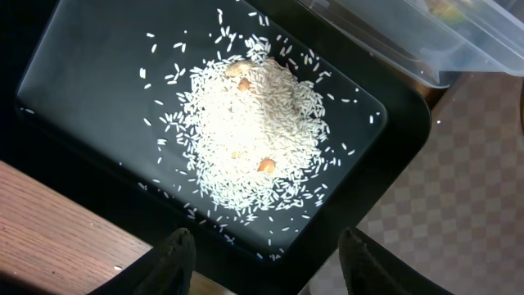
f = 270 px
<question>How far do I need to slide sideways to line up with the black tray near (88, 177)? In inches, please. Use a full sentence.</question>
<answer>Taken left-right from the claw, the black tray near (88, 177) is located 5.3 inches to the left.</answer>
<question>In gripper-forward terms, how far away is the black tray near (88, 177) from the tips? In inches, please. Use a full sentence.</question>
<answer>The axial distance from the jaws to the black tray near (88, 177) is 3.9 inches.</answer>
